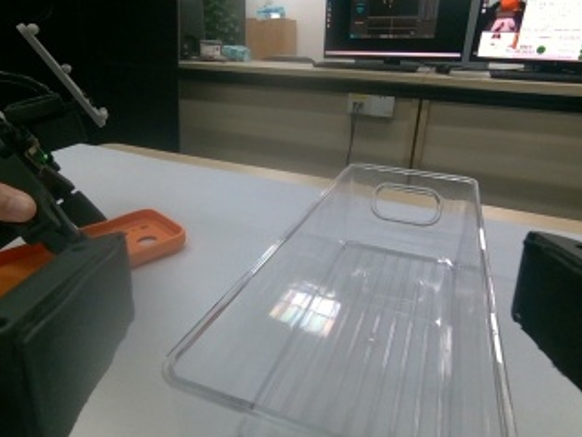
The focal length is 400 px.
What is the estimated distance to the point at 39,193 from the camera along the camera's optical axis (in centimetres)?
25.0

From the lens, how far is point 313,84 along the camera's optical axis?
116.8 centimetres

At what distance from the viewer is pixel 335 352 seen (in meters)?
0.231

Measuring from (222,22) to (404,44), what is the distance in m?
1.924

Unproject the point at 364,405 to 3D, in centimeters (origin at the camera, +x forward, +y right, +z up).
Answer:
(19.8, 3.7, -9.4)

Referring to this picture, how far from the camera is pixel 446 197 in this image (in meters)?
0.311

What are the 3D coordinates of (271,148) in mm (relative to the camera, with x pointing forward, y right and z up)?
(1699, -82, 301)

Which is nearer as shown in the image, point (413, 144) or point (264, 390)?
point (264, 390)

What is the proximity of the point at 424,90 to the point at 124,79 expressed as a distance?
3.493 feet

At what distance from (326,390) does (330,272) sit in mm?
115

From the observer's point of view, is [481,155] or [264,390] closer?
[264,390]

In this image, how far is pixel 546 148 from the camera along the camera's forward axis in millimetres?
1346

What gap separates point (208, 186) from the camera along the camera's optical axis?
1.582 ft

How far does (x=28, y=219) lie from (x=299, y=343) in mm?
186

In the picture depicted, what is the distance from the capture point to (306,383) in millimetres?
209

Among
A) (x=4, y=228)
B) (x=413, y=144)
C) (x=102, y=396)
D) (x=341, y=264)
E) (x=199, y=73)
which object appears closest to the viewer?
(x=102, y=396)

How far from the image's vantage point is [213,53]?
6.810 feet
